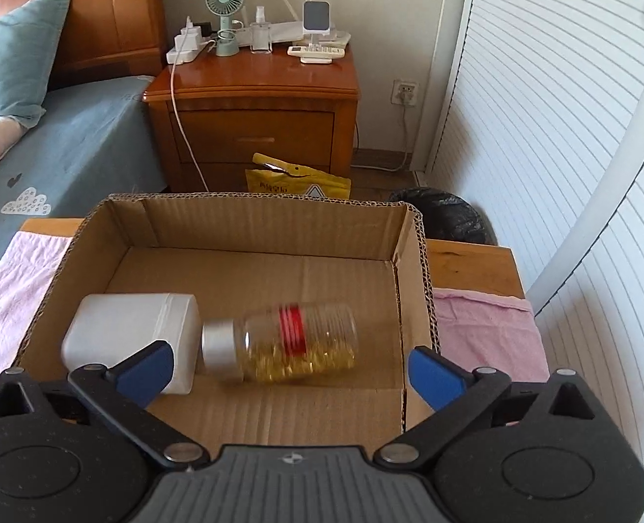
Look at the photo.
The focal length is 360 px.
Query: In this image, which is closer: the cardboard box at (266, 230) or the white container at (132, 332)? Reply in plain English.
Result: In the depth comparison of the cardboard box at (266, 230) and the white container at (132, 332), the closer one is the white container.
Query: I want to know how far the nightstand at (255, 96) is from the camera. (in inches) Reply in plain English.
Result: Looking through the camera, the nightstand at (255, 96) is about 27.9 in away.
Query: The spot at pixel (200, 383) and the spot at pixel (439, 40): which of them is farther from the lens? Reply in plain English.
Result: Checking the spot at pixel (200, 383) against the spot at pixel (439, 40), the farther from the camera turns out to be the spot at pixel (439, 40).
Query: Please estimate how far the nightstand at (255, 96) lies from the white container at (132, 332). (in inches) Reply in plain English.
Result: The actual distance between the nightstand at (255, 96) and the white container at (132, 332) is close to 25.3 in.
